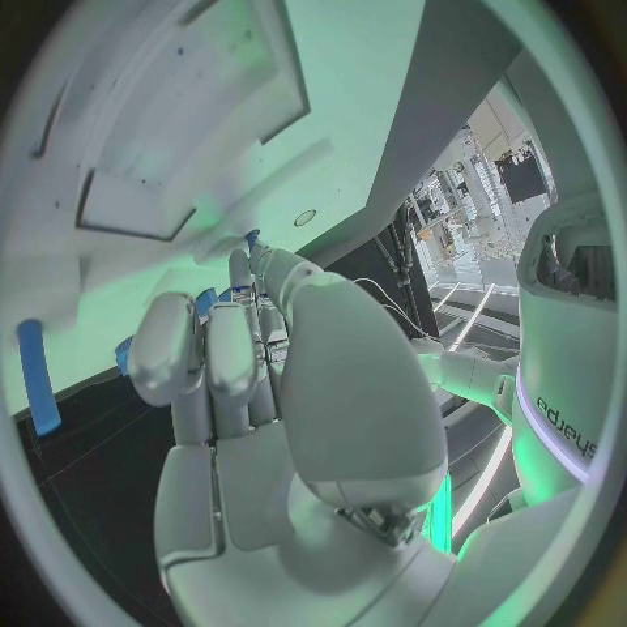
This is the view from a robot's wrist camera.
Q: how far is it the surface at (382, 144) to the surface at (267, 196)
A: 10 centimetres
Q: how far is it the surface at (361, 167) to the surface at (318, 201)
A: 4 centimetres
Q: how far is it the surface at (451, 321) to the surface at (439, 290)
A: 66 centimetres
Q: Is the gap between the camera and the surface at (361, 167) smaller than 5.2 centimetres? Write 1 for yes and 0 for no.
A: 0
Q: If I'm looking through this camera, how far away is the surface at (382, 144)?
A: 11 centimetres
